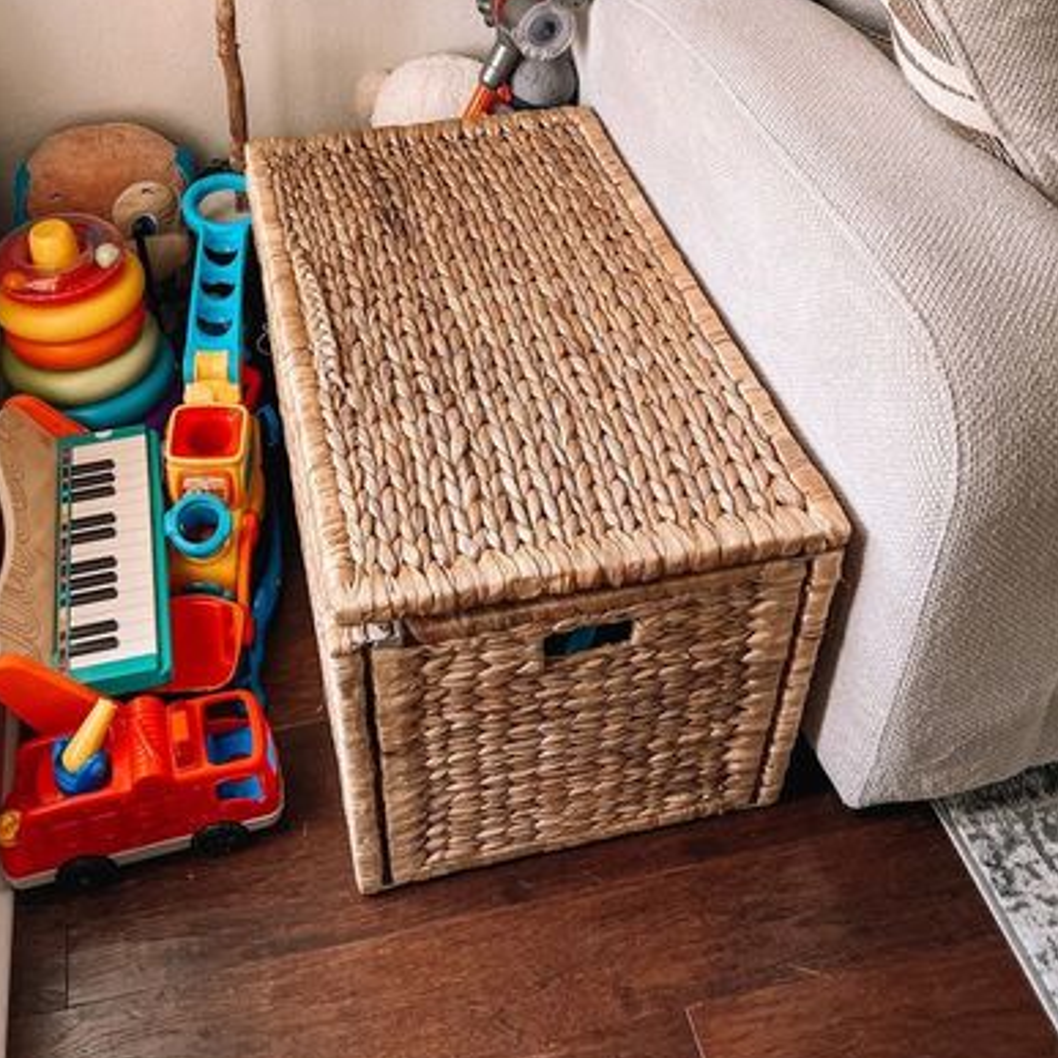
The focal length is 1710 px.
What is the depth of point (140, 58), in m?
2.33
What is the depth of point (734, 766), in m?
1.83
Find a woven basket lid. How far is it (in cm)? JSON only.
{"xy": [507, 373], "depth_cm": 179.2}
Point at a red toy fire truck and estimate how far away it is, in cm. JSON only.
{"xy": [132, 780], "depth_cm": 179.1}
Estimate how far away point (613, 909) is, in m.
1.82
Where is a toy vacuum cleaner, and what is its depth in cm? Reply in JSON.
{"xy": [539, 6], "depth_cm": 214.0}
